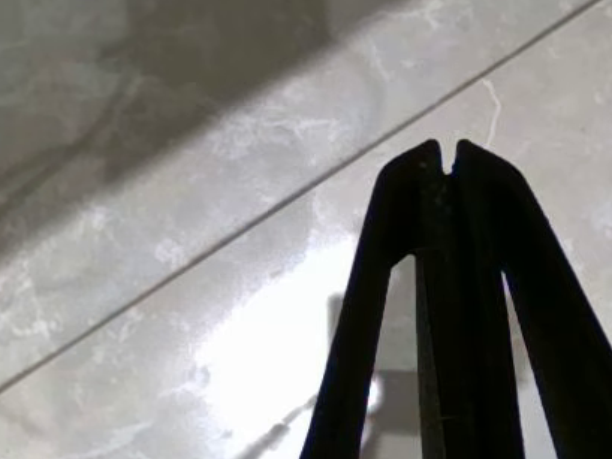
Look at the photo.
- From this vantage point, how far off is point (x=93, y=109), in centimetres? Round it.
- 71 centimetres
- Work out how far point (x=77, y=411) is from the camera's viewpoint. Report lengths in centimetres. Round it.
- 68 centimetres
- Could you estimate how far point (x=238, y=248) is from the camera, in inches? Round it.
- 27 inches
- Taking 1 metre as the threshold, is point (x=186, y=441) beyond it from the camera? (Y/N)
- N
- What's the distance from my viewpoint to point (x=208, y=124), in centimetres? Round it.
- 70 centimetres
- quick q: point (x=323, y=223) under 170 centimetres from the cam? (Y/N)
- Y
